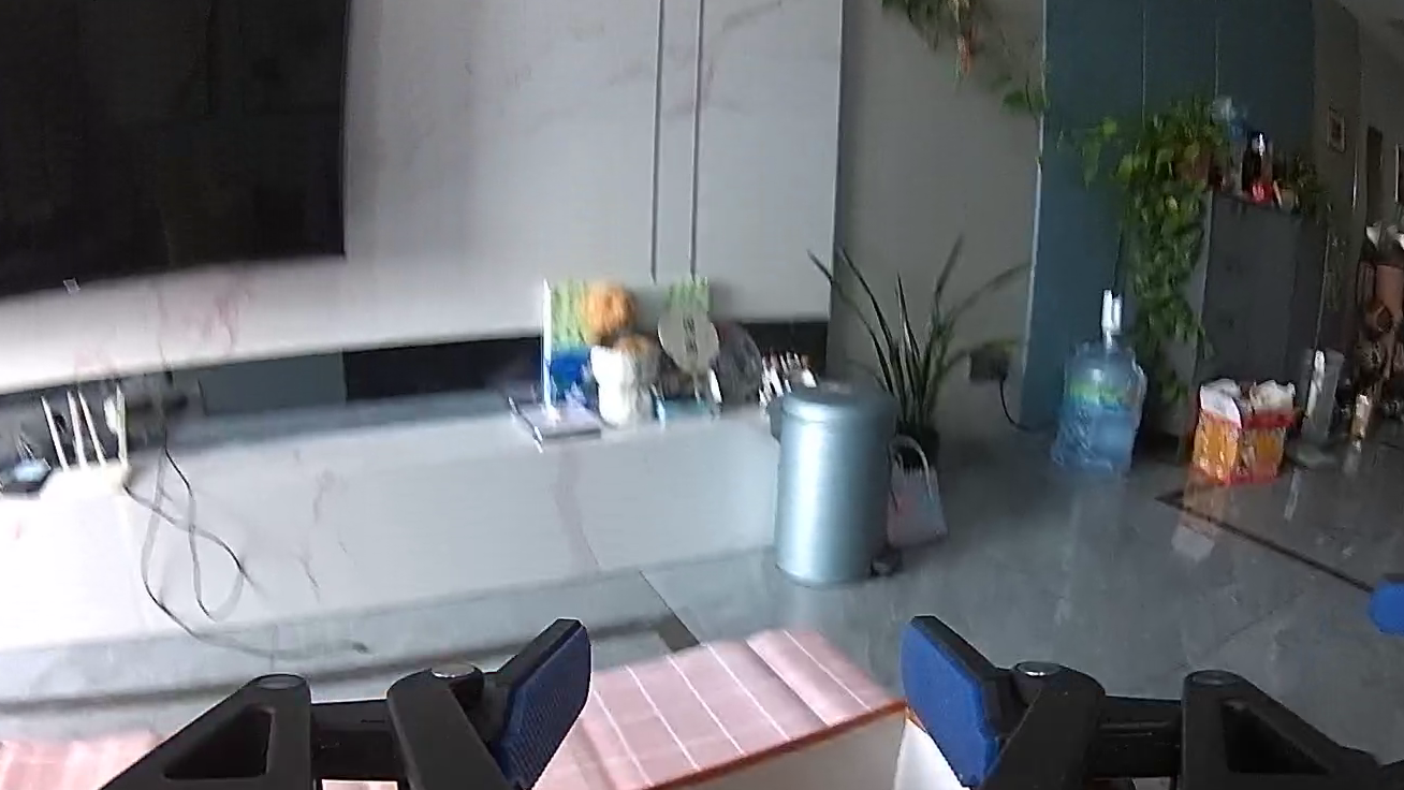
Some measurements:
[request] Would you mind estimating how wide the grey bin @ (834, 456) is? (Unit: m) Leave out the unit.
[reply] 0.229
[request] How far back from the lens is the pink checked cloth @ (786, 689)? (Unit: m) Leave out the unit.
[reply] 0.628
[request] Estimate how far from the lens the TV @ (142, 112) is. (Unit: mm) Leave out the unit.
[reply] 1104
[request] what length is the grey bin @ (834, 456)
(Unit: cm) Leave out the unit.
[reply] 42.4
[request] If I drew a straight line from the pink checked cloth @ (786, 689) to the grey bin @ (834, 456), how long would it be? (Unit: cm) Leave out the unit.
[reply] 100.1
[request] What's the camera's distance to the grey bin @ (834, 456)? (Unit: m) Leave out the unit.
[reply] 1.603
